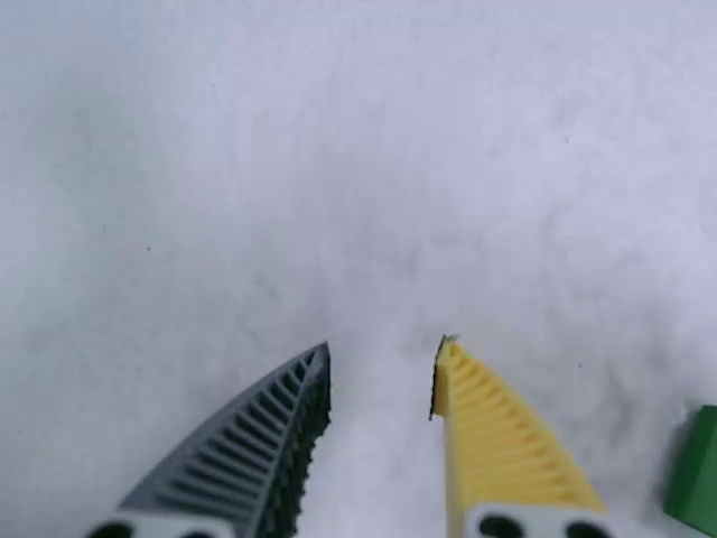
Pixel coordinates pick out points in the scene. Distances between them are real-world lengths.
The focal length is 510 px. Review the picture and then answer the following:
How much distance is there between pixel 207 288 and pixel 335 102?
7.6 centimetres

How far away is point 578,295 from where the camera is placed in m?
0.162

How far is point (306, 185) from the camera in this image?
17.0cm

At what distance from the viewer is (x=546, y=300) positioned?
0.163 m

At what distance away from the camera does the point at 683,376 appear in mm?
158

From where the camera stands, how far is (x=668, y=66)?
0.168m

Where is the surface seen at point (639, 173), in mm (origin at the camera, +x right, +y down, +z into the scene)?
(94, -29, 165)

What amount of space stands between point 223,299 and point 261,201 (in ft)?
0.115

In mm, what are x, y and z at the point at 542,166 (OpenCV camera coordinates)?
(64, -31, 167)

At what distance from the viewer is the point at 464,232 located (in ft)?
0.544

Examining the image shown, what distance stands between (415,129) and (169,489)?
12.9cm

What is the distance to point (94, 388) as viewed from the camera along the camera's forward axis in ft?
0.550

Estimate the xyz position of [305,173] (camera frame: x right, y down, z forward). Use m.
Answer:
(-0.014, -0.030, 0.170)

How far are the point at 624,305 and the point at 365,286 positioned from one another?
0.267ft

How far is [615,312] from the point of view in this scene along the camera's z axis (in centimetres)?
16.1

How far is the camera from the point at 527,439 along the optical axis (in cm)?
10.1

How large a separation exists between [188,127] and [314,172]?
0.047 metres
